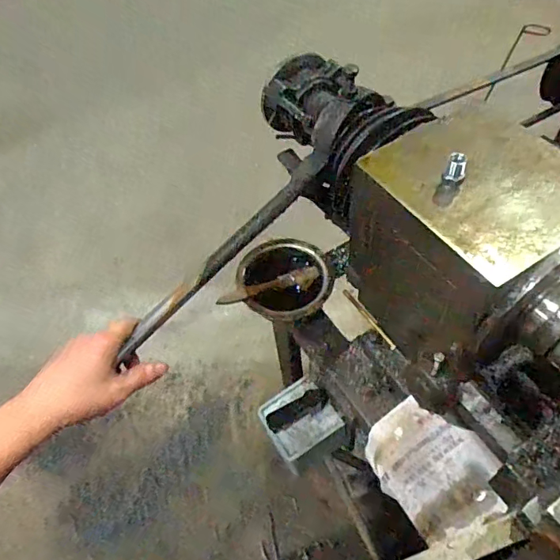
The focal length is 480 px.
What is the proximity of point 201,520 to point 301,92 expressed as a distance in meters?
1.153

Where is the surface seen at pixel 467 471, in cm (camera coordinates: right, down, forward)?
(21.0, 21.4, 53.0)

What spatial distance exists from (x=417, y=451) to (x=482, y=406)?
4.90 inches

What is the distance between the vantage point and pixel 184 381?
4.737 ft

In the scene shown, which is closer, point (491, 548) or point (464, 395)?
point (491, 548)

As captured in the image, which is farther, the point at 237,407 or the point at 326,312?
the point at 237,407

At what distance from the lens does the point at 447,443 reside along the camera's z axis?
1.782 feet

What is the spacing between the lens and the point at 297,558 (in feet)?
3.883

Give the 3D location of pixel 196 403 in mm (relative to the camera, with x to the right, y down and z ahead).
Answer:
(-254, 377, 1452)

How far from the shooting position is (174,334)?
4.701 feet

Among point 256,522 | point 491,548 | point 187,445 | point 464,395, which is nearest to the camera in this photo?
point 491,548

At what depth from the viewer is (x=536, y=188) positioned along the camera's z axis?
1.283 feet

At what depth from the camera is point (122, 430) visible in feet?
4.538

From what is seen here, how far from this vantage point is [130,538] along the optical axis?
1.236 m

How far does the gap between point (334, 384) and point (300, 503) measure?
0.756 metres

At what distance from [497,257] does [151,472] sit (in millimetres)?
1219

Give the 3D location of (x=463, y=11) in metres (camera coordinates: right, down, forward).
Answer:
(0.536, -0.783, 1.384)

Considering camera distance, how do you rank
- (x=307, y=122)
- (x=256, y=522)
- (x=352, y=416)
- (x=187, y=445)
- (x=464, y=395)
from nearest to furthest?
(x=464, y=395) < (x=307, y=122) < (x=352, y=416) < (x=256, y=522) < (x=187, y=445)

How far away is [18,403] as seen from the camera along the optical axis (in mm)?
381

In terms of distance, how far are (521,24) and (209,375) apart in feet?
4.528

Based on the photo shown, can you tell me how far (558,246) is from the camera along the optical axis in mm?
363

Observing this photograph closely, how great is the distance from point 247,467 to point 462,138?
1118 mm

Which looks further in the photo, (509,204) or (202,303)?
(202,303)
